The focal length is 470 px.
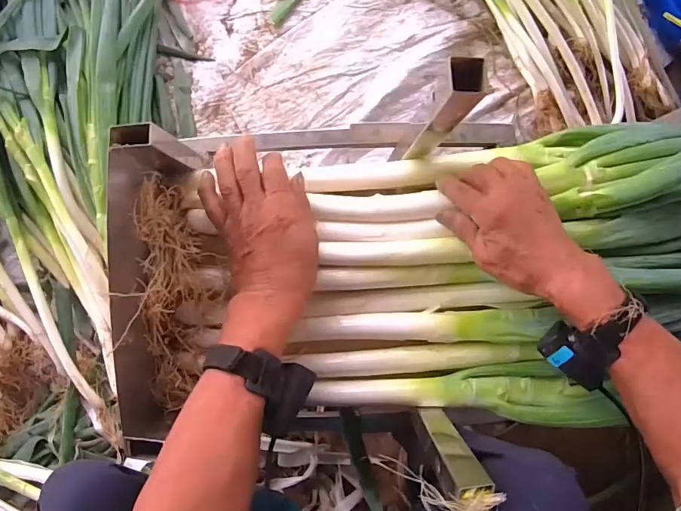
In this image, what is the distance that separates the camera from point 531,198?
15.08 inches

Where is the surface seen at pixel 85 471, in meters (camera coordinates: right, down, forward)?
(-0.232, 0.207, 0.353)

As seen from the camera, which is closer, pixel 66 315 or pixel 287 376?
pixel 287 376

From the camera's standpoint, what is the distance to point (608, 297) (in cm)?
32.7

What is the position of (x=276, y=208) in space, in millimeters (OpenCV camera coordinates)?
(-57, -42, 414)

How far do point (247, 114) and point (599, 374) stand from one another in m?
0.615

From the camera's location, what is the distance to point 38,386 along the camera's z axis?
0.697 m

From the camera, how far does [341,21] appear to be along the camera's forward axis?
0.714 metres

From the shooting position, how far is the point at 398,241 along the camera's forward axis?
430mm

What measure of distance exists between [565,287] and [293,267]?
233mm

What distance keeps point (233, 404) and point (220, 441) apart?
33mm

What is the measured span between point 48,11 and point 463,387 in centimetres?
88.7

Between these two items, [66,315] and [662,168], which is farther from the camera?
[66,315]

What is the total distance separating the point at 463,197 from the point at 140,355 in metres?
0.328

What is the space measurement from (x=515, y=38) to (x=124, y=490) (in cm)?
79.3

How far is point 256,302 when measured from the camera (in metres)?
0.391

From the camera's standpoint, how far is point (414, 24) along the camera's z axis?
2.316 feet

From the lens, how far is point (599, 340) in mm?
325

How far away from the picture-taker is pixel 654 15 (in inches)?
27.46

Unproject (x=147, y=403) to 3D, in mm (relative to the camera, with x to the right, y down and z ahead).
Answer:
(-183, 145, 404)
